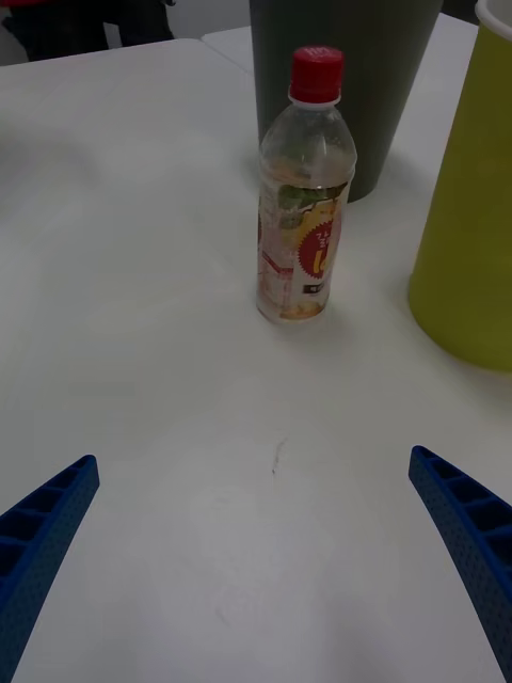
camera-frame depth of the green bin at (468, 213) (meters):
0.292
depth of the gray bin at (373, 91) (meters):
0.405
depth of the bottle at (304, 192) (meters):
0.281
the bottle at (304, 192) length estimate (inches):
7.9
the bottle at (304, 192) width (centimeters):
6.3
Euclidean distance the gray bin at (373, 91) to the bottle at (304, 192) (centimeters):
20.8
